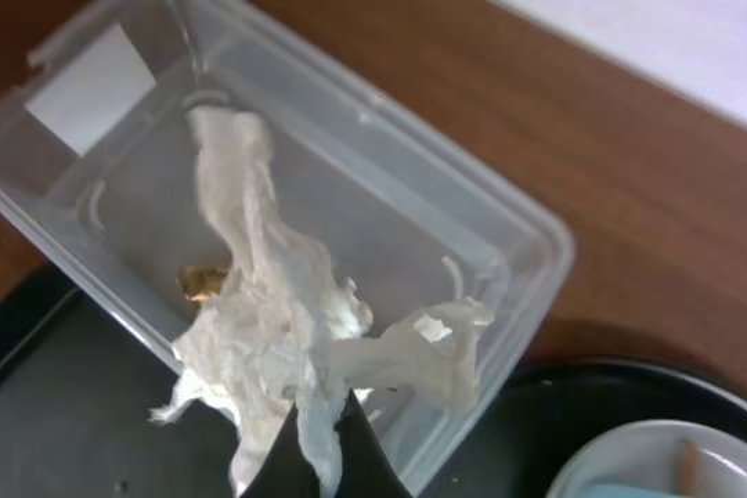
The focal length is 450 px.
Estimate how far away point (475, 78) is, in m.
0.387
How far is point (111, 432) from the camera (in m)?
0.309
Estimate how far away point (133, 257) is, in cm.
33.9
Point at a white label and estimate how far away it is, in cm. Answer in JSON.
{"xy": [83, 103], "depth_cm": 31.1}
